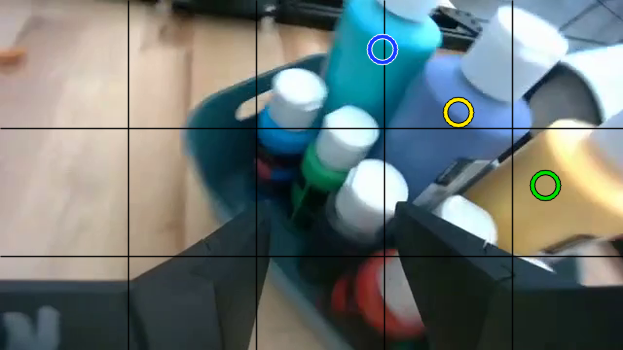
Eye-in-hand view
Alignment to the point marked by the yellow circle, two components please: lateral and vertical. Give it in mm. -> Right by 45 millimetres and up by 37 millimetres
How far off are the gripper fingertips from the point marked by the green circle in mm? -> Around 86 millimetres
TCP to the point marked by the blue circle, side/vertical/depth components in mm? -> Right by 23 millimetres, up by 60 millimetres and forward by 60 millimetres
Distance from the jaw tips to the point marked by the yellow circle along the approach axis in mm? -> Around 22 millimetres
